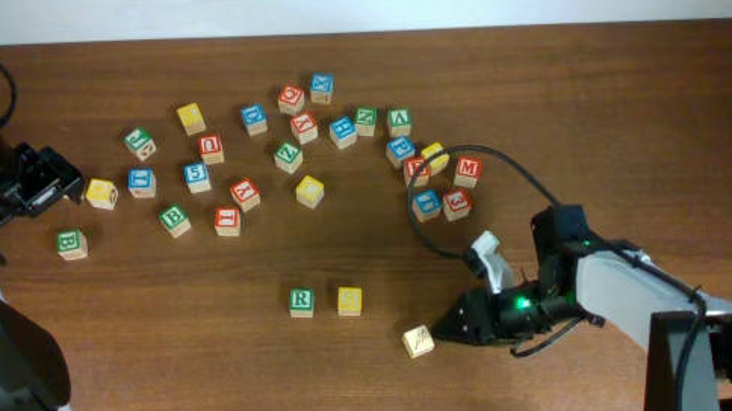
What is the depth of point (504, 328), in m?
0.808
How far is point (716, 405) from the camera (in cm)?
46.6
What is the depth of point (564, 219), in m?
0.776
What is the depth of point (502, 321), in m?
0.807
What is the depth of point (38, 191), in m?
0.711
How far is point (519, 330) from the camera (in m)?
0.804
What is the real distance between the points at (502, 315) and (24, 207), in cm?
53.6
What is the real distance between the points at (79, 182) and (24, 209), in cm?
6.4
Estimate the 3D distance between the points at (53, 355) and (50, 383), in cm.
3.1
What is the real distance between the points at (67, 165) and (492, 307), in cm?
50.2
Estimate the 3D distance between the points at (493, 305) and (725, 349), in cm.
31.5
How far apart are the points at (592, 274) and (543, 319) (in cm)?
13.9
